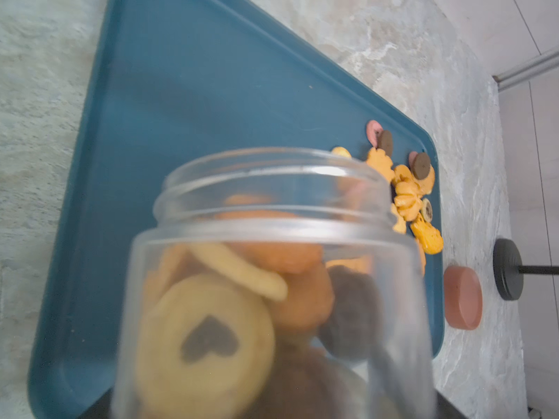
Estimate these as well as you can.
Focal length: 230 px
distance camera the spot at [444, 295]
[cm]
Its depth is about 32.0 cm.
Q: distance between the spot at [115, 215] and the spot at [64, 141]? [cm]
My estimate is 4.2 cm.
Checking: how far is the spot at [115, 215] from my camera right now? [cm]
12.2 cm from the camera.
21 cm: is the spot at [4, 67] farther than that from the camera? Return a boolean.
false
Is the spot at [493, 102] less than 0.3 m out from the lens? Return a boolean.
false
